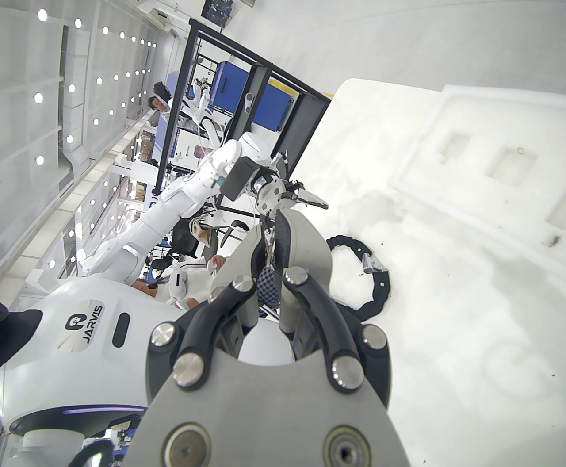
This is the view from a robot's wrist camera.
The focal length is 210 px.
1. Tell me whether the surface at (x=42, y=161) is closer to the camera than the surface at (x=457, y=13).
no
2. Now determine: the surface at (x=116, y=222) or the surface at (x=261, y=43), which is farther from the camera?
The surface at (x=116, y=222) lies farther out.
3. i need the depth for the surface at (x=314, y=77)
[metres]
Roughly 2.08 m.
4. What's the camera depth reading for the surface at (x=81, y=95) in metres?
It's about 4.11 m away.
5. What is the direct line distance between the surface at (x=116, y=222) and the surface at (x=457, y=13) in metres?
My estimate is 6.99 m.
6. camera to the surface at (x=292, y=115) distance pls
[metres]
That's 1.49 m.
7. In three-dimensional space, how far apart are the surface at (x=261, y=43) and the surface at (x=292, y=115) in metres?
Somewhere around 3.18 m.
